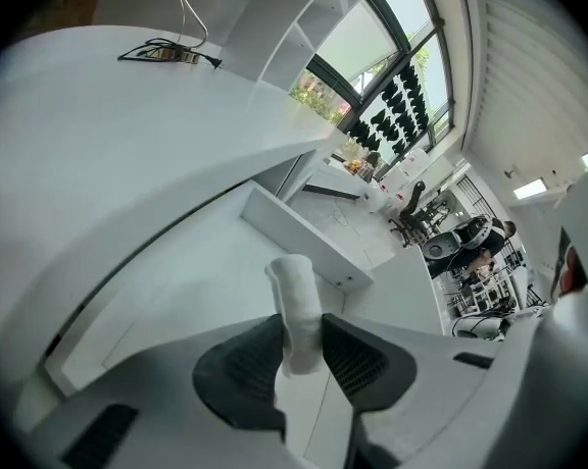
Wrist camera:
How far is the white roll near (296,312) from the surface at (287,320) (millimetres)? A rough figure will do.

The segment joining the white roll near (296,312) and the surface at (287,320) has a length of 9 mm.

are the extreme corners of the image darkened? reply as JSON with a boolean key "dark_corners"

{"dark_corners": true}

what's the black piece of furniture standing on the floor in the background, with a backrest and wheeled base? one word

chair

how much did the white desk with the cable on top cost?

can't tell from the photo

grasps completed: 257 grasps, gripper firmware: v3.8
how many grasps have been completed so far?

257 grasps

